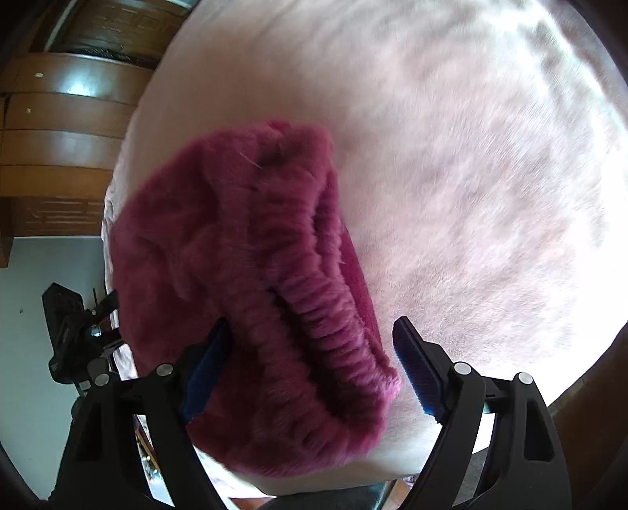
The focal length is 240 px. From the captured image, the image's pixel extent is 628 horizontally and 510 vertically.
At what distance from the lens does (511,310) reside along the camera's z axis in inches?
4.73

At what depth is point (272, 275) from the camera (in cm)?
10.2

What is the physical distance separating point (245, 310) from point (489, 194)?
0.165 m

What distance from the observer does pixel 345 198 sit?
190 mm

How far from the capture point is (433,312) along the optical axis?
15.7 cm

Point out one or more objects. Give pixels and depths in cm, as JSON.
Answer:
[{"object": "gathered elastic waistband", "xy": [314, 298], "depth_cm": 9.8}]

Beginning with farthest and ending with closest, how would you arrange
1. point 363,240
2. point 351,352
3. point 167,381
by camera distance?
point 363,240
point 351,352
point 167,381

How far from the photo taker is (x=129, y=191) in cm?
64.4

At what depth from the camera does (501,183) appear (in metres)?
0.118

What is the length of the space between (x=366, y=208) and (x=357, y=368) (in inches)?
4.87

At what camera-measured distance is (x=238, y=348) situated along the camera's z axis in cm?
10.9

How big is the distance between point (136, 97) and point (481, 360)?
2.887 m

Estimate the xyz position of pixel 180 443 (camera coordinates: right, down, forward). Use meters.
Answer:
(-0.032, 0.045, 0.040)

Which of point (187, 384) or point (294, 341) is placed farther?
point (294, 341)

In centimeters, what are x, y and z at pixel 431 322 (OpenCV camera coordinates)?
(8.9, 4.5, 15.8)

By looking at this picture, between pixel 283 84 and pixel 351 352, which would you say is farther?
pixel 283 84

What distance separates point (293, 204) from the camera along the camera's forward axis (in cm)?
10.3

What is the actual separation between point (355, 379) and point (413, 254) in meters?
0.103
